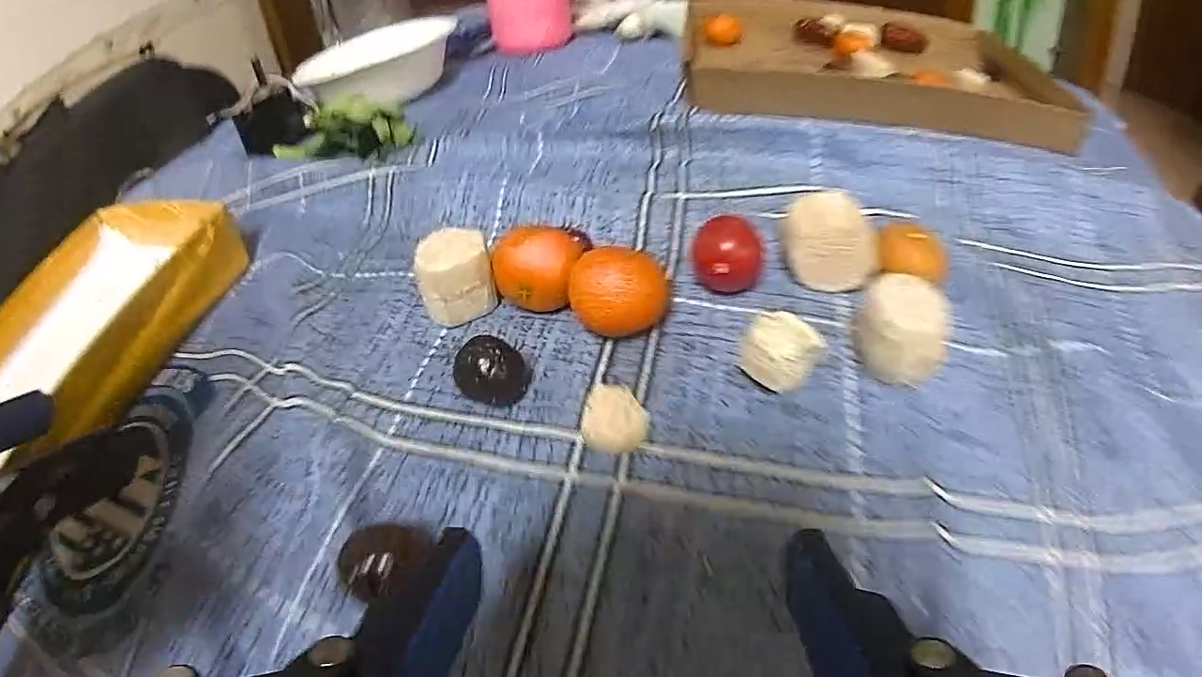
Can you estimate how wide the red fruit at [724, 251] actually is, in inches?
1.1
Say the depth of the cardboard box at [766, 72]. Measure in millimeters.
304
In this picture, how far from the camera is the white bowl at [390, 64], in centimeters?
37.1
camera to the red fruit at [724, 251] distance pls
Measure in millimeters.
212
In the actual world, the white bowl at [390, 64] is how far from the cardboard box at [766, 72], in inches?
11.1
